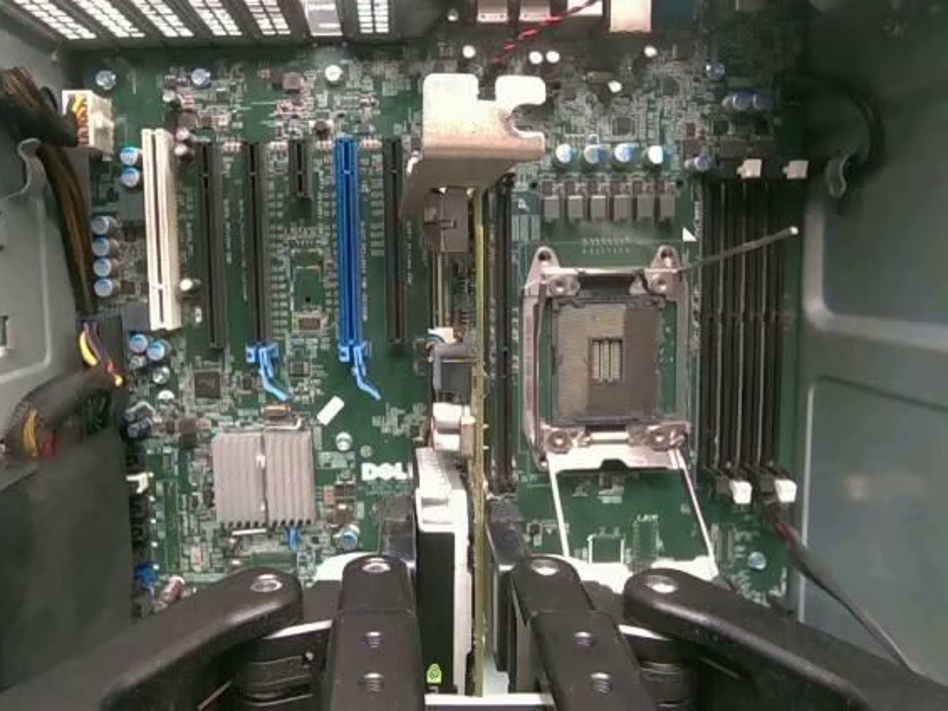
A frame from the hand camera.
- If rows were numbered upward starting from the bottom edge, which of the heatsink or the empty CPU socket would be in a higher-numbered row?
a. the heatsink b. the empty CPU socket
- b. the empty CPU socket
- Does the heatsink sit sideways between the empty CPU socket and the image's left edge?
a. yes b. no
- a. yes
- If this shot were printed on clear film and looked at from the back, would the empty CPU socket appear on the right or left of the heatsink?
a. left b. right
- a. left
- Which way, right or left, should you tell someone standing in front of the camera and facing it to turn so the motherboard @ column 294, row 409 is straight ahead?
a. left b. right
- b. right
